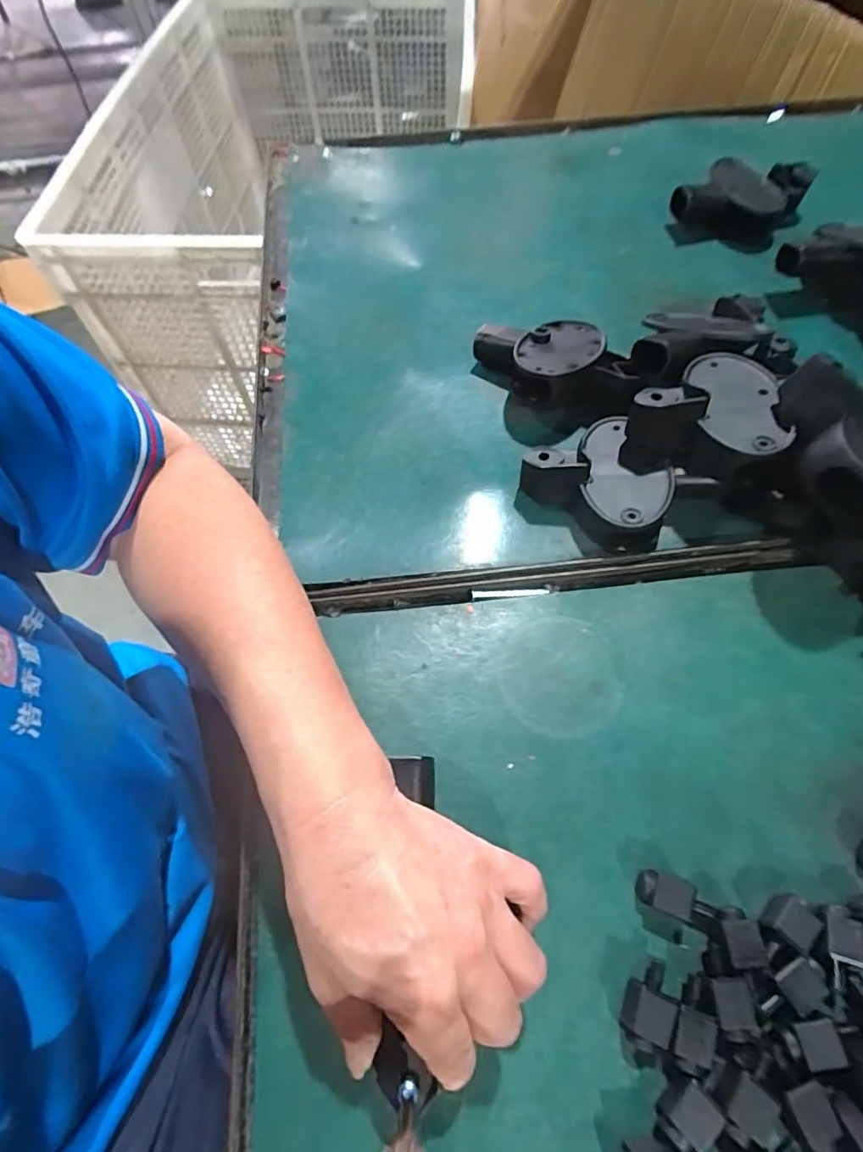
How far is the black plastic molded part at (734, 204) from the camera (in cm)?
57.5
